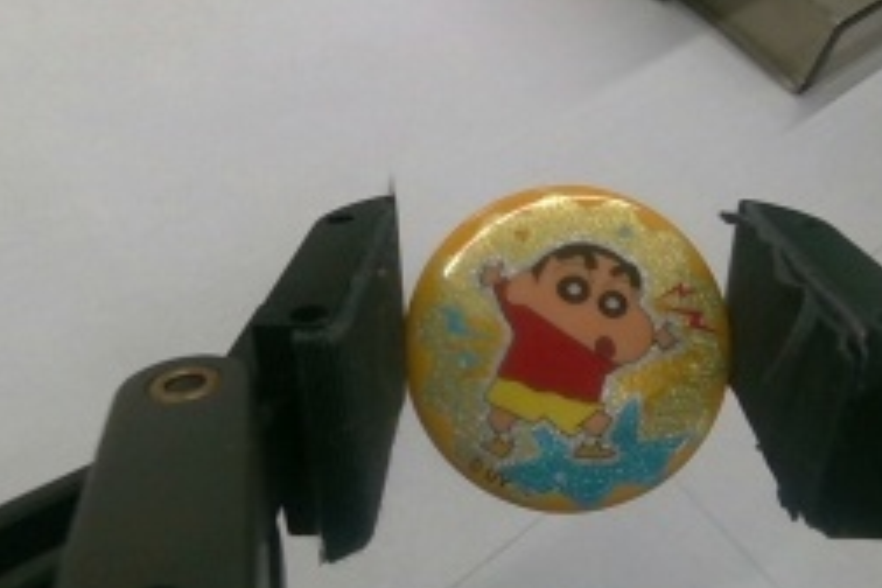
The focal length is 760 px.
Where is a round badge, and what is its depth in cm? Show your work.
Location: (568, 334)
Opposite edges: (567, 187), (567, 509)
Apparent size = 509 - 187 = 322 px
True size ≈ 4.0 cm
Distance = focal length · true size / apparent size = 760 · 4.0 / 322 = 9.4 cm
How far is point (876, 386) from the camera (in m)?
0.075
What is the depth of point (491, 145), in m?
0.252
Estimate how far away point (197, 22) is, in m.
0.272
